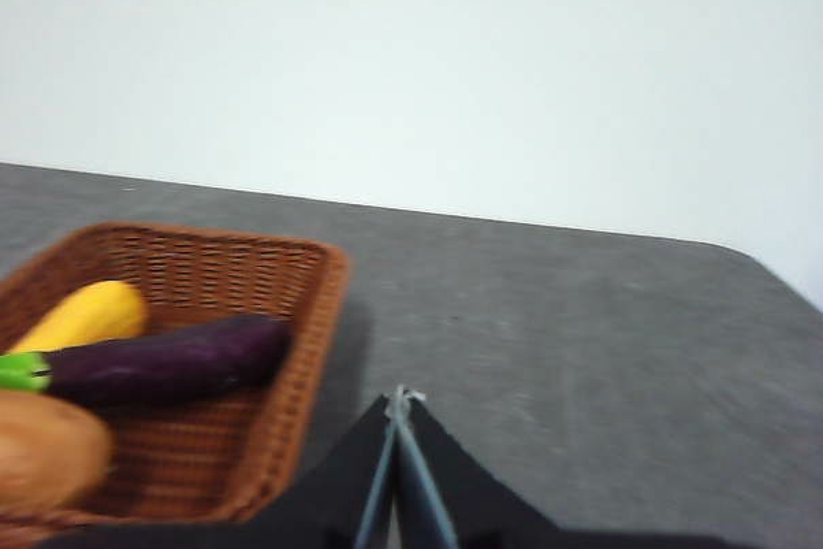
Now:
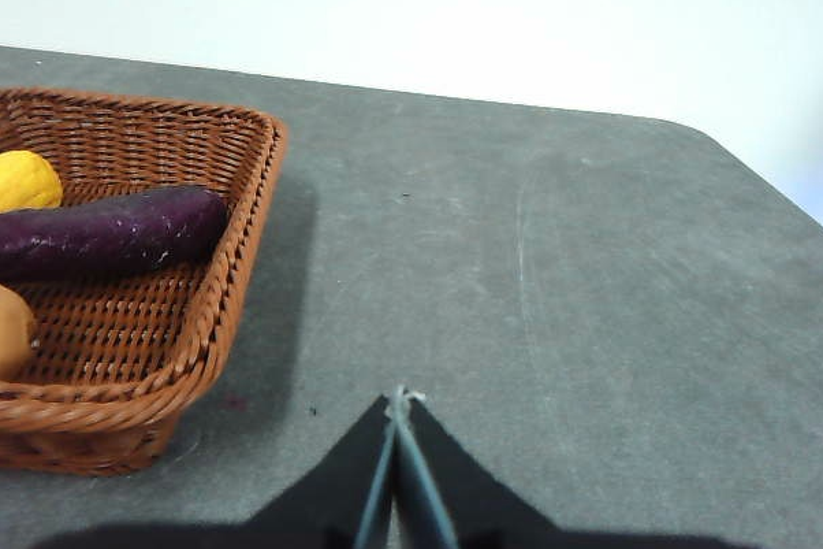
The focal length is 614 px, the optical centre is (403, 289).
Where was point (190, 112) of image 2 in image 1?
[262, 244]
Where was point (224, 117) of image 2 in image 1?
[292, 248]
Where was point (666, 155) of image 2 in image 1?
[715, 280]
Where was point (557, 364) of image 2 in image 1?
[604, 501]
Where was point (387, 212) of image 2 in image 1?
[437, 335]
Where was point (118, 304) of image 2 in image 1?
[189, 428]
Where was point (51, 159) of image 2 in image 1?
[135, 284]
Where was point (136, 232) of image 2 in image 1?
[207, 359]
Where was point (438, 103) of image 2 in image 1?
[488, 226]
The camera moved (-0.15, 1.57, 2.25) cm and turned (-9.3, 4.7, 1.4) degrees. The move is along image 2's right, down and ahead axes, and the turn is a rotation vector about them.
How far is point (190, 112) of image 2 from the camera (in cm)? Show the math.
In image 1: (262, 244)
Lens distortion: small
With the camera's turn undone = (262, 244) rotated by (9.3, -4.7, -1.4) degrees = (201, 144)
Parallax in y = 144 - 112 = 32 px
Pixels from centre = 144 - 289 = -145 px
Depth = (focal length * move down - pixels from centre * move ahead) / parallax = (614 * 1.57 - (-145) * 2.25) / 32 = (963.98 - (-326.25)) / 32 = 1290.23 / 32 = 40.3 cm
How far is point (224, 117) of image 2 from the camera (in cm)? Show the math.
In image 1: (292, 248)
Lens distortion: small
With the camera's turn undone = (292, 248) rotated by (9.3, -4.7, -1.4) degrees = (233, 148)
Parallax in y = 148 - 117 = 31 px
Pixels from centre = 148 - 289 = -141 px
Depth = (focal length * move down - pixels from centre * move ahead) / parallax = (614 * 1.57 - (-141) * 2.25) / 31 = (963.98 - (-317.25)) / 31 = 1281.23 / 31 = 41.3 cm
